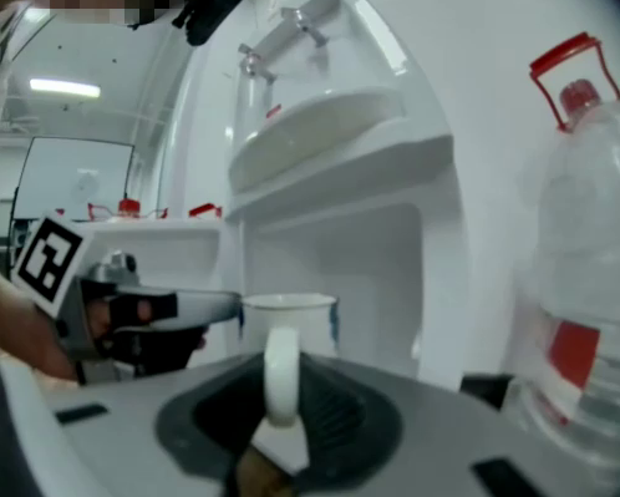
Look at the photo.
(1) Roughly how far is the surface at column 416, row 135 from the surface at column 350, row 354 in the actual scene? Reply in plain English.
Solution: Straight-line distance, the surface at column 416, row 135 to the surface at column 350, row 354: 368mm.
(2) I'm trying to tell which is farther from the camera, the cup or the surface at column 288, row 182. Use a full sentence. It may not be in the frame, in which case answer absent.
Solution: Ranking the cup and the surface at column 288, row 182 by depth, the farther comes out as the surface at column 288, row 182.
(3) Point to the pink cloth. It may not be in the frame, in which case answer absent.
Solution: absent
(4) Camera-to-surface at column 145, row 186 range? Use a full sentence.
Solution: The photo places the surface at column 145, row 186 at a depth of 2985mm.
